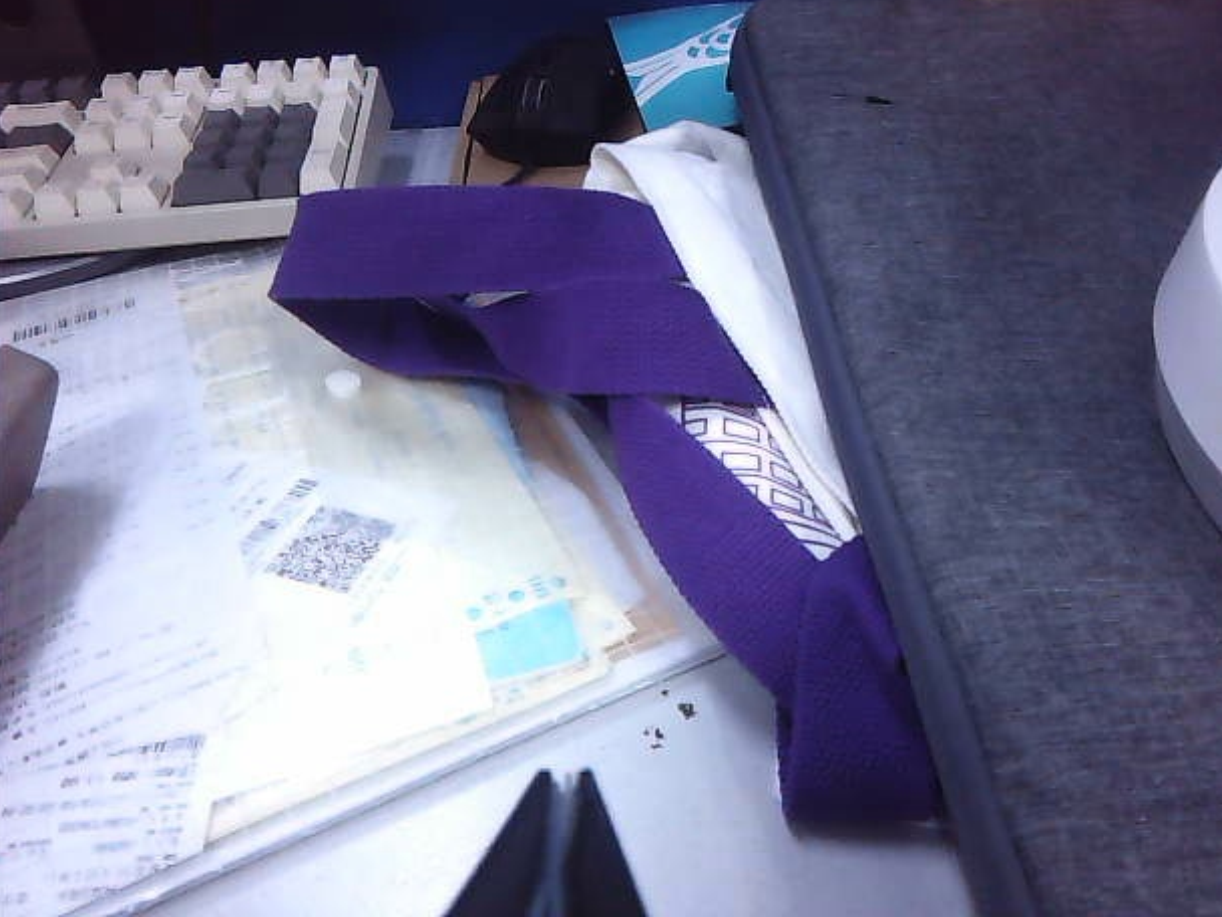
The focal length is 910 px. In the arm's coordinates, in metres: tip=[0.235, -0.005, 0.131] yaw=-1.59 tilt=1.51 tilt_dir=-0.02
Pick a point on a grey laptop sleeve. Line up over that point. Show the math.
Grey laptop sleeve: at (1042, 354)
Going straight down, the gripper lands: below the image
Gap right in the image ≈ 0.110 m
Gap up in the image ≈ 0.161 m
Image right, in the arm's axes = (cos(yaw), sin(yaw)) = (cos(-1.59), sin(-1.59)) = (-0.019, -1.000)
Image up, in the arm's axes = (-sin(yaw), cos(yaw)) = (1.000, -0.019)
Move = gap right × image right + gap up × image up = 0.110 × (-0.019, -1.000) + 0.161 × (1.000, -0.019) = (0.159, -0.113) m
Target = tip + move = (0.235, -0.005) + (0.159, -0.113) = (0.394, -0.118) m
Length of the move = √(0.159² + (-0.113)²) = 0.195 m
Lined up already (within 0.02 m)? 0.195 ≥ 0.02, so no
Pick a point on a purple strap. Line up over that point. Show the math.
Purple strap: at (597, 354)
Going straight down, the gripper lands: below the image
Gap right in the image ≈ -0.011 m
Gap up in the image ≈ 0.171 m
Image right, in the arm's axes = (cos(yaw), sin(yaw)) = (cos(-1.59), sin(-1.59)) = (-0.019, -1.000)
Image up, in the arm's axes = (-sin(yaw), cos(yaw)) = (1.000, -0.019)
Move = gap right × image right + gap up × image up = -0.011 × (-0.019, -1.000) + 0.171 × (1.000, -0.019) = (0.171, 0.008) m
Target = tip + move = (0.235, -0.005) + (0.171, 0.008) = (0.406, 0.003) m
Length of the move = √(0.171² + 0.008²) = 0.171 m
Lined up already (within 0.02 m)? 0.171 ≥ 0.02, so no
